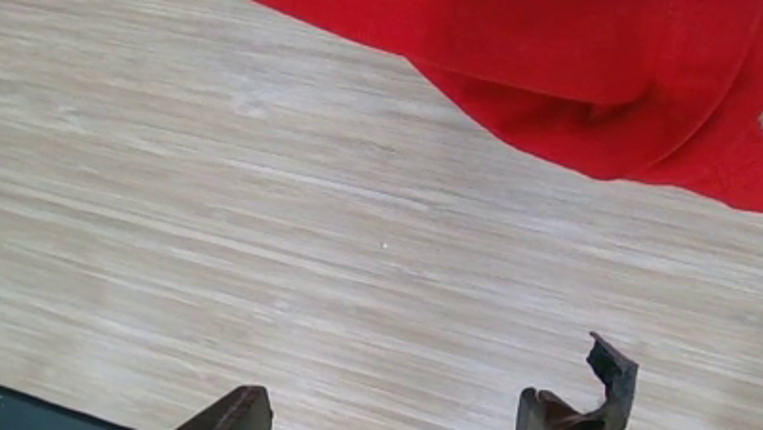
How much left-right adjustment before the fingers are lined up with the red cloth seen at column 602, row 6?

Centering the tool tip on the red cloth seen at column 602, row 6 calls for a sideways translation of 48 millimeters to the right.

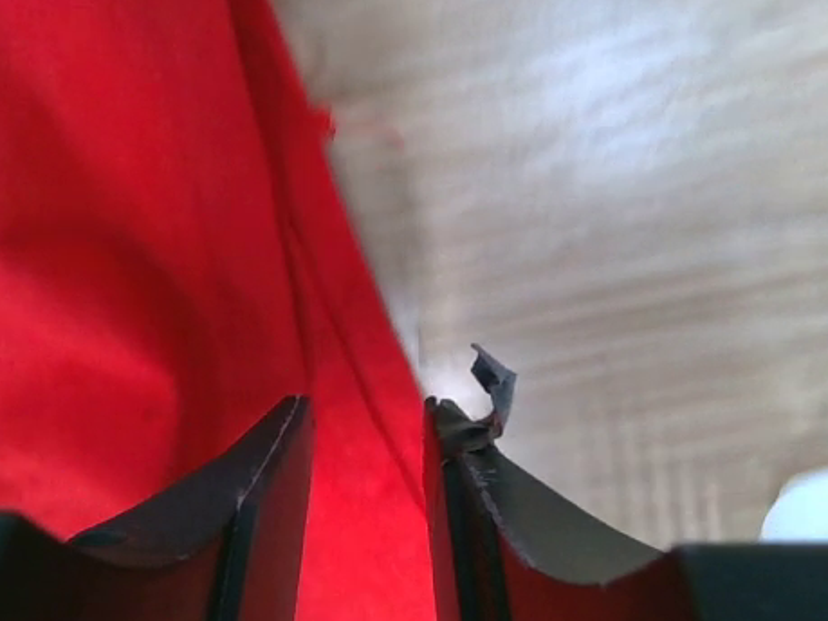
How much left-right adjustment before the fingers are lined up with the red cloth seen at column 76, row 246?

Centering the tool tip on the red cloth seen at column 76, row 246 calls for a sideways translation of 59 millimeters to the left.

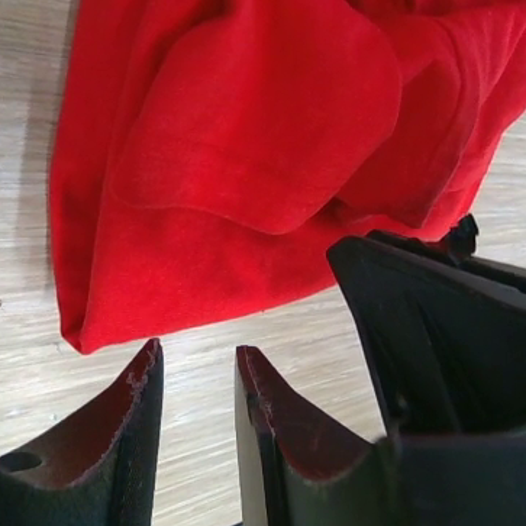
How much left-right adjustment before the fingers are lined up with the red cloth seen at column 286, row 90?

Centering the tool tip on the red cloth seen at column 286, row 90 calls for a sideways translation of 23 millimeters to the right.

